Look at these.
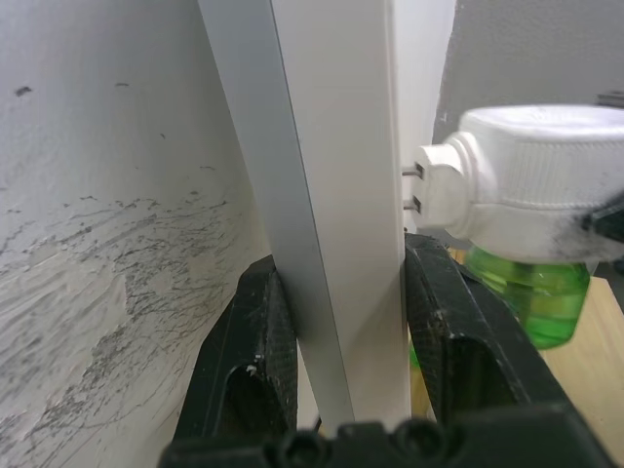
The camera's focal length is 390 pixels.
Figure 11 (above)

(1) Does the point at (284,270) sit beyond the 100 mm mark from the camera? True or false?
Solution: false
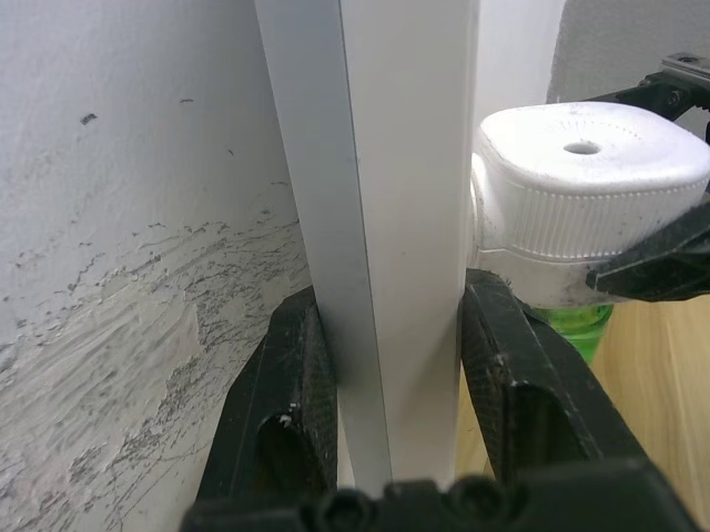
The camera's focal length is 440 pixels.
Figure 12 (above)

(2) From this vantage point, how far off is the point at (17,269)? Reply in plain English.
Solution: Roughly 89 mm.
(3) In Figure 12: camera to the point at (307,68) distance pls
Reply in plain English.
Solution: Roughly 61 mm from the viewpoint.
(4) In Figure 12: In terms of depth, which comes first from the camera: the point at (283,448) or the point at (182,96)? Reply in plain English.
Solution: the point at (283,448)
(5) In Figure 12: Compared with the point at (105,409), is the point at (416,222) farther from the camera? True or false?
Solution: false
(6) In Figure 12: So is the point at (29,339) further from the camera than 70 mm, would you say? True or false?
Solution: true
